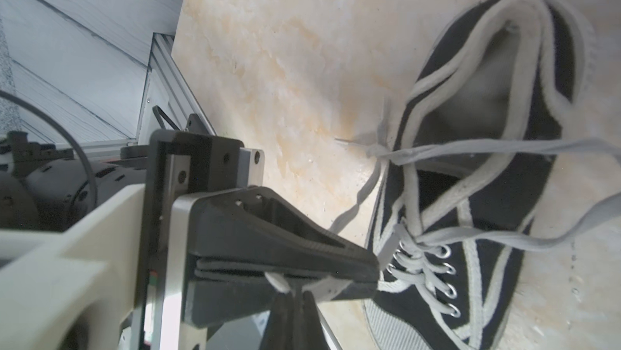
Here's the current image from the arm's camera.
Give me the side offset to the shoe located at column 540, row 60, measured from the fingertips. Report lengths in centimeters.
My estimate is 10.3 centimeters right.
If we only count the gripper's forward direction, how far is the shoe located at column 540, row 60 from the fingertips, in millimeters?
About 52 millimeters along the axis.
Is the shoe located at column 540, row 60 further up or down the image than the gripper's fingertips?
In the image, the shoe located at column 540, row 60 appears further up.
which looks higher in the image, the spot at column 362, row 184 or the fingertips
The spot at column 362, row 184 is higher in the image.
